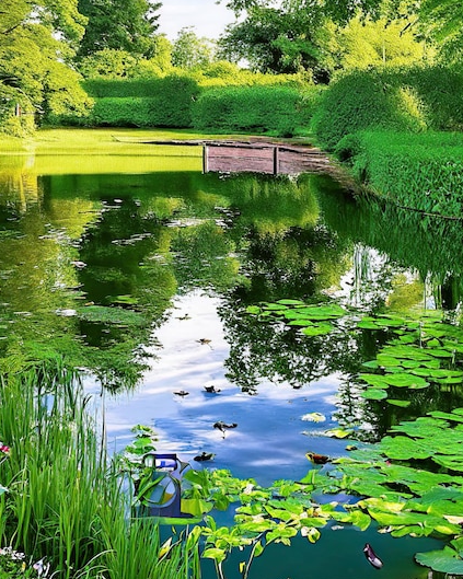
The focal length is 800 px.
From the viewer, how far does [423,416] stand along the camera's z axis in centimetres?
491

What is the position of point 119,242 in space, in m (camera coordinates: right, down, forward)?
(-1.58, -0.67, 11.28)

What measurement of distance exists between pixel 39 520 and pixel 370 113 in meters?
20.6

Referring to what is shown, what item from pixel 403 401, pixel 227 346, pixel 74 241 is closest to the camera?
pixel 403 401

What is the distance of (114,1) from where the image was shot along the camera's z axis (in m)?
58.9

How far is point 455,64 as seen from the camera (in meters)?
22.0

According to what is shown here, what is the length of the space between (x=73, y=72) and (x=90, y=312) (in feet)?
71.2

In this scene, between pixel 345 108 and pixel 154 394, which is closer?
pixel 154 394

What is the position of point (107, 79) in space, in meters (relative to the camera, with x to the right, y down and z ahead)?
(-7.17, -12.18, 46.08)

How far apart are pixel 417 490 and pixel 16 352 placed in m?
3.21

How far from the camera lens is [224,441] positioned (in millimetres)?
4471

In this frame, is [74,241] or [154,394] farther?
[74,241]

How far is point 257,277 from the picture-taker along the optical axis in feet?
30.1

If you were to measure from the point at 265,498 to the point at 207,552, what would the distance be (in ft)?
1.97

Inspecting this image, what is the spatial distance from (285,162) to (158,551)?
25510mm

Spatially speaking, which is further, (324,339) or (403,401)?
(324,339)

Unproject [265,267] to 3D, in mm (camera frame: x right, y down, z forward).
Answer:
(418, -270, 9788)

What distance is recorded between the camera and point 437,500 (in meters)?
3.62

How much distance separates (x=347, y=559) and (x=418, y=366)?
272cm

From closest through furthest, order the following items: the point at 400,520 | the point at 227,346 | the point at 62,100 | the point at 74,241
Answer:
1. the point at 400,520
2. the point at 227,346
3. the point at 74,241
4. the point at 62,100

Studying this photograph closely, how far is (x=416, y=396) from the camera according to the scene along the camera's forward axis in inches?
209

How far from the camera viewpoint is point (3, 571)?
2.30 metres

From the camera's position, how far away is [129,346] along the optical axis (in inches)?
250
